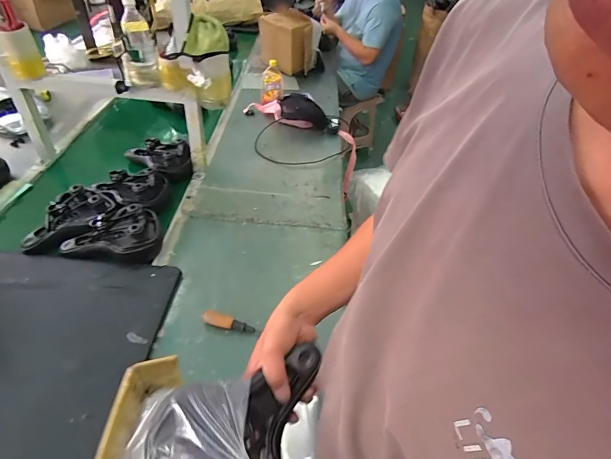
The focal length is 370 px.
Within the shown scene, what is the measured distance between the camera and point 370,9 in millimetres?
2123

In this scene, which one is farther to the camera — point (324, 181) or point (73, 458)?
point (324, 181)

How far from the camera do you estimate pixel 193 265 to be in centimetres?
99.5

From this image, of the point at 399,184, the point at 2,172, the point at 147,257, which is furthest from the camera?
the point at 2,172

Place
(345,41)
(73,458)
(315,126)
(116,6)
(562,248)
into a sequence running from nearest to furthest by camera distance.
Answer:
(562,248), (73,458), (315,126), (116,6), (345,41)

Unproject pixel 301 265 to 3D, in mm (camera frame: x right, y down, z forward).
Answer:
(-12, 100, 1041)

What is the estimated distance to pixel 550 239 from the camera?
171 millimetres

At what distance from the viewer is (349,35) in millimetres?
2235

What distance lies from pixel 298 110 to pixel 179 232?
2.494ft

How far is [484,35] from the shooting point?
26.6cm

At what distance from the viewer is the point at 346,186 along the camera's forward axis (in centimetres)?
165.3

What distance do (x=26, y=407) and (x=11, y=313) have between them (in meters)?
0.23

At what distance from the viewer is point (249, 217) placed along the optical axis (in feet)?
3.83

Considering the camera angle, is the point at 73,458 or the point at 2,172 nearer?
the point at 73,458

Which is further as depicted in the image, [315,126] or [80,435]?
[315,126]

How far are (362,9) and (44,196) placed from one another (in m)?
2.02

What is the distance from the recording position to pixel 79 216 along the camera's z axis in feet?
3.33

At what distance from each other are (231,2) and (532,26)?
2691 mm

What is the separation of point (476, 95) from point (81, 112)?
6.029 feet

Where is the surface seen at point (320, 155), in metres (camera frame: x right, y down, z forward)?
(0.058, -0.290, 1.451)

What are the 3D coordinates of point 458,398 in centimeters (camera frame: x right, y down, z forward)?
(8.8, 9.7, 21.3)

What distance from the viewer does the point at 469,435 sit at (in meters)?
0.21

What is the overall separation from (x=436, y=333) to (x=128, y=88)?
1.15m
